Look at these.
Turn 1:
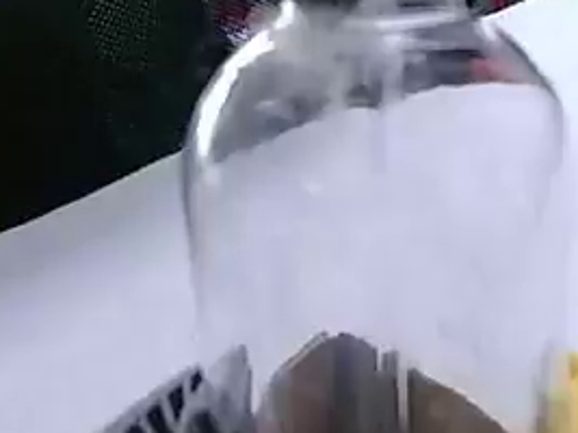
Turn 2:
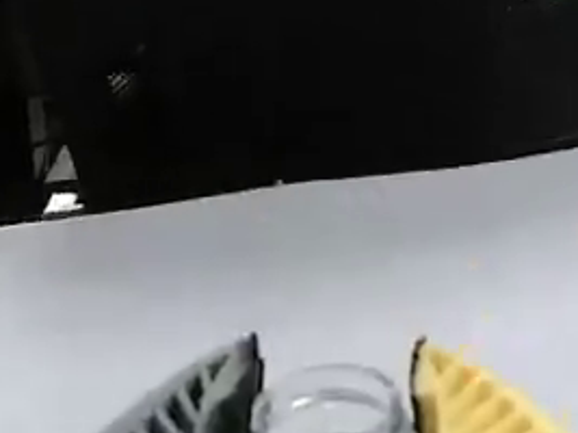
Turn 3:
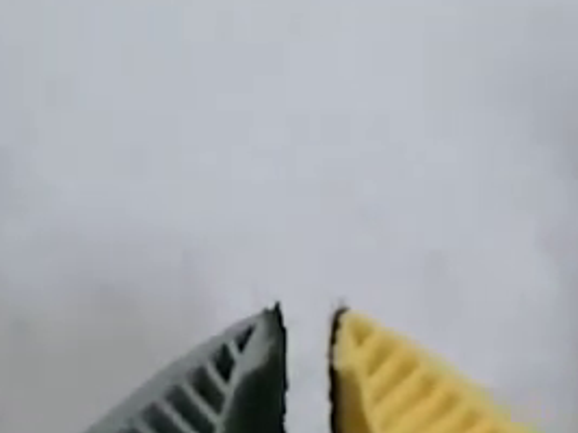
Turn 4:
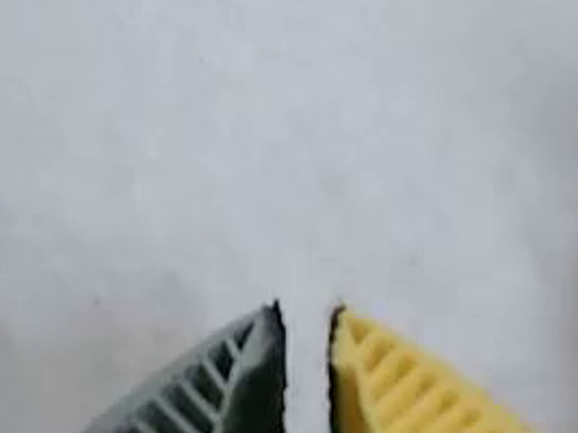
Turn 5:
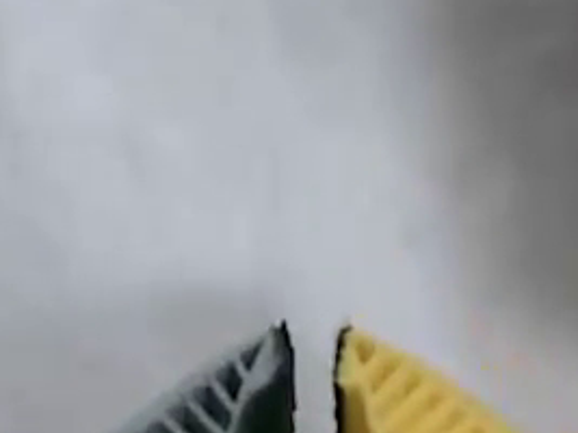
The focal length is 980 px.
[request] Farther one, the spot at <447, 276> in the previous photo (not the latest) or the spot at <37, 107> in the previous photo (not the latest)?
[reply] I think the spot at <37, 107> in the previous photo (not the latest).
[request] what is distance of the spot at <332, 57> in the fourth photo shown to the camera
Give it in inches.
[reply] About 9.2 in from the camera.
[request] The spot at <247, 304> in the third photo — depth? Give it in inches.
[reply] 8.1 in or so.
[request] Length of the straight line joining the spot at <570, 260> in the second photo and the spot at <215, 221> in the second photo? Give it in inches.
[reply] Close to 5.9 in.
